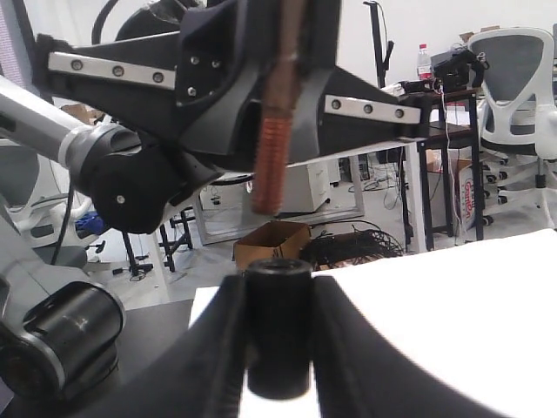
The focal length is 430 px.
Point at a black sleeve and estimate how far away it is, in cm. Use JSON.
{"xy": [278, 327], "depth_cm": 10.5}
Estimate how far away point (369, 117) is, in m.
0.20
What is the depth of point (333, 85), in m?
0.20
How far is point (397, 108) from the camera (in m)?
0.20
